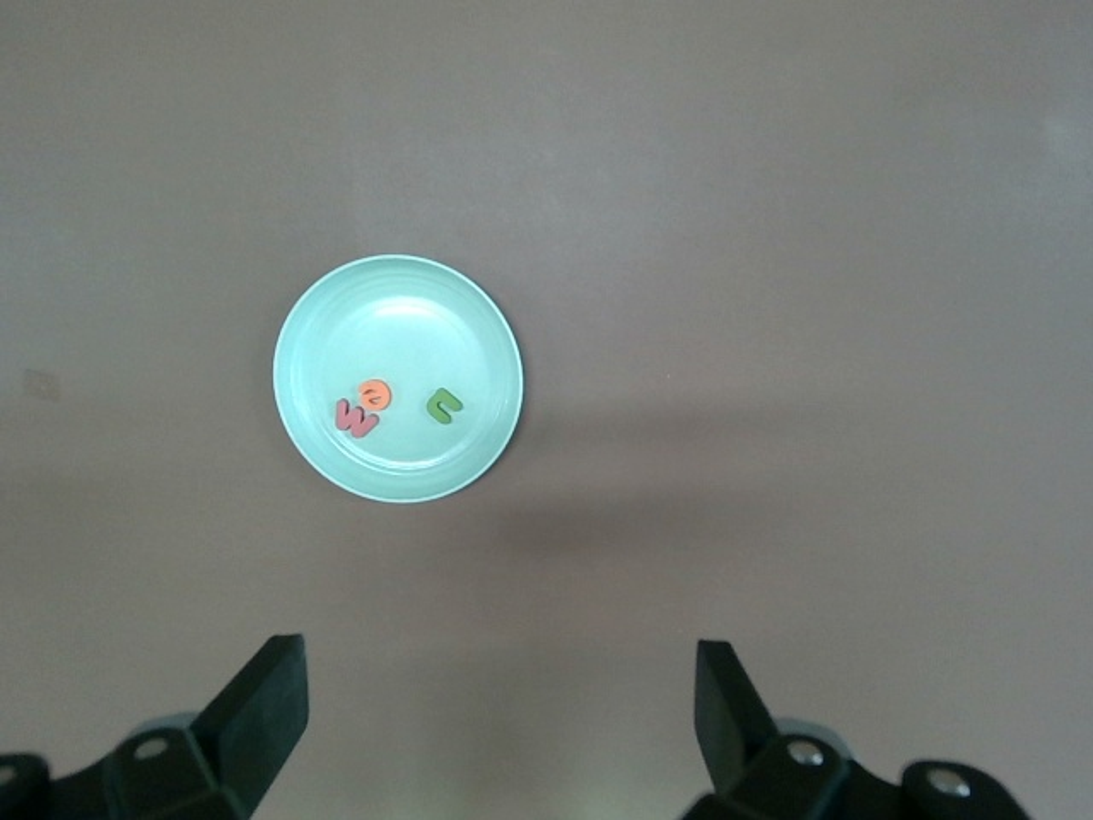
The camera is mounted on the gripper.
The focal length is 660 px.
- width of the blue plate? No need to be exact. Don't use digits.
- twenty centimetres
